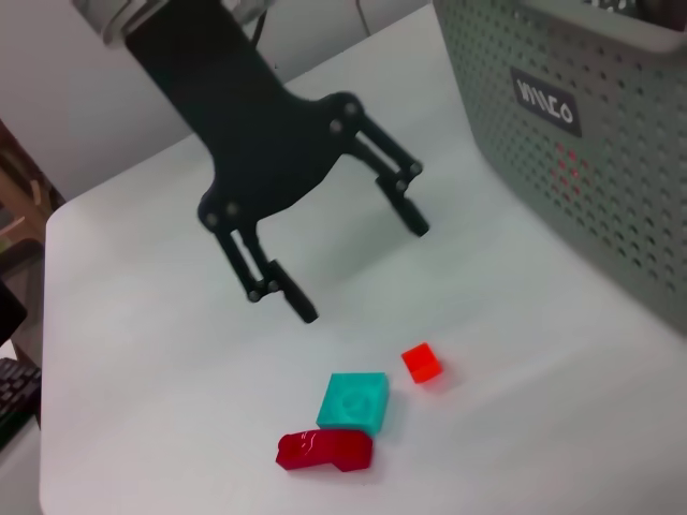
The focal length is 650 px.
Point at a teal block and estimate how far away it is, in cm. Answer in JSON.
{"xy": [354, 405], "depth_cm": 33.1}
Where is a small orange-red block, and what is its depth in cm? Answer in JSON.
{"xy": [423, 365], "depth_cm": 33.0}
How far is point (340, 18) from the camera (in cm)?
70.7
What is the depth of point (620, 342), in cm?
31.0
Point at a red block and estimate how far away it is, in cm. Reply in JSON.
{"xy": [345, 447], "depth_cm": 31.4}
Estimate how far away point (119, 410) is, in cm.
41.2
